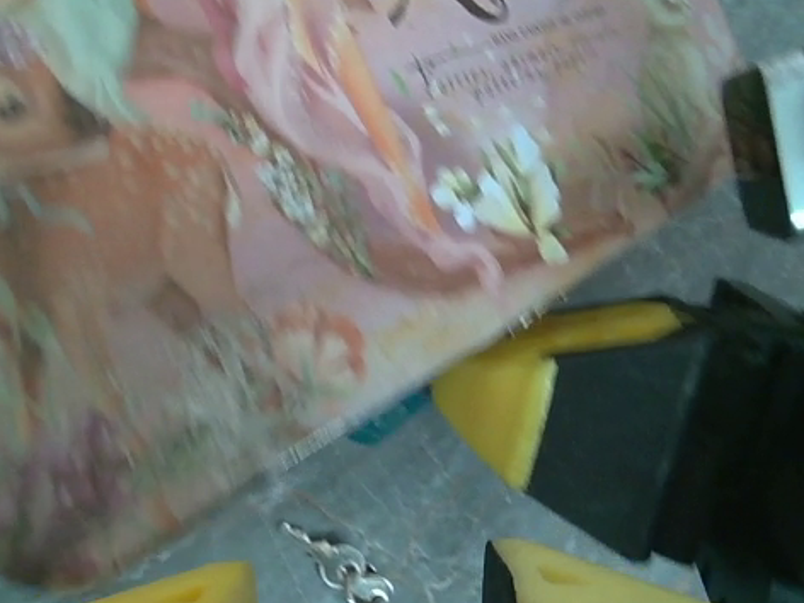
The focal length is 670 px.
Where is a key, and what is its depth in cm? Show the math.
Position in the image: (341, 559)
Edge pixels: (321, 578), (353, 547)
Apparent size = √((353 − 321)² + (578 − 547)²) = 45 px
True size ≈ 1.4 cm
Depth = focal length × true size ÷ apparent size = 670 × 1.4 ÷ 45 = 20.8 cm
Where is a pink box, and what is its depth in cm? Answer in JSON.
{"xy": [249, 140], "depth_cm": 12.1}
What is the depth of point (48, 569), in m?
0.103
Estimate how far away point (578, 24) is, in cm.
16.9
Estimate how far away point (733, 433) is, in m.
0.153
